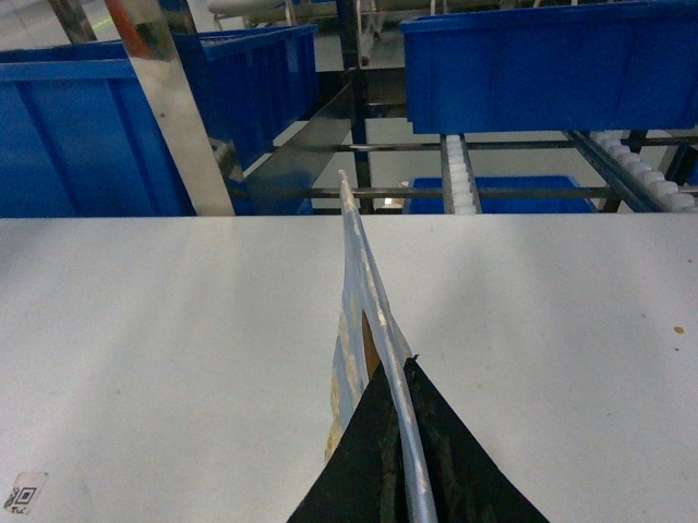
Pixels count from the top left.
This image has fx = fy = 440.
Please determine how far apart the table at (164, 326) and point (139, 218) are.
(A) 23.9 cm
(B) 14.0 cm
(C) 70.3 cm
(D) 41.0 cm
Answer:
B
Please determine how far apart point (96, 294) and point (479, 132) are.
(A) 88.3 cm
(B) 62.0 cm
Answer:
B
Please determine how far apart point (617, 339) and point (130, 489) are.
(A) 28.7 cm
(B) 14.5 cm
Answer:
A
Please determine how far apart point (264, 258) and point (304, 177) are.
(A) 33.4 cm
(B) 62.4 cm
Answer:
A
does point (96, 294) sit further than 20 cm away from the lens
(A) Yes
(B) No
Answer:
A
